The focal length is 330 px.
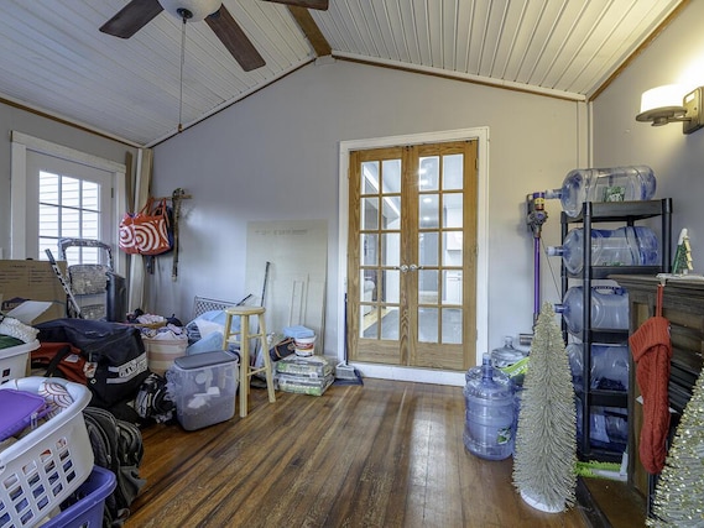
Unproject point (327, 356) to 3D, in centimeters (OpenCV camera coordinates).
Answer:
(-24, 91, 318)

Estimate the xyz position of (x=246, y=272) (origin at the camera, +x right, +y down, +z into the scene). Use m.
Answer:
(-1.13, 0.09, 3.50)

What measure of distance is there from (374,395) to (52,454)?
2139 mm

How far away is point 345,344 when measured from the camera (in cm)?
316

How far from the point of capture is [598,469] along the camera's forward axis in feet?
5.17

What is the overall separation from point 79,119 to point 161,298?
1969 millimetres

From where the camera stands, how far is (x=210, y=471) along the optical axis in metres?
1.69

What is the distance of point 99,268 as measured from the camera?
10.4ft

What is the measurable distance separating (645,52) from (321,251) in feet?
8.78

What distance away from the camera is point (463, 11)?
2118 millimetres

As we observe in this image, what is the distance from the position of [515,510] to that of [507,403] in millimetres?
565

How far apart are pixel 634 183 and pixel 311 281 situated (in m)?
2.53

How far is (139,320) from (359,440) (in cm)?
247

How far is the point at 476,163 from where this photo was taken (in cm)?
284

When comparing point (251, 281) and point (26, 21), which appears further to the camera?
point (251, 281)

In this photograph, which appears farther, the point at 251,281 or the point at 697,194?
the point at 251,281

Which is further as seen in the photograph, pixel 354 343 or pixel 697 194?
pixel 354 343

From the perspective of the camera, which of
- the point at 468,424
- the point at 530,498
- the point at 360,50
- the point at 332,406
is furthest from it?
the point at 360,50

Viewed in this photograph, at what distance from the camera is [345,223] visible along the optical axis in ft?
10.4

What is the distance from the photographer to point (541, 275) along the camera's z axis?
267cm

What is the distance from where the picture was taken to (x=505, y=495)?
60.6 inches

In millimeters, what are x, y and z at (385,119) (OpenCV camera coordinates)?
(316, -1368, 3081)

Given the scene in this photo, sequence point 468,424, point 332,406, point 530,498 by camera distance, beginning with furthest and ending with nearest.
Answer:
point 332,406 → point 468,424 → point 530,498
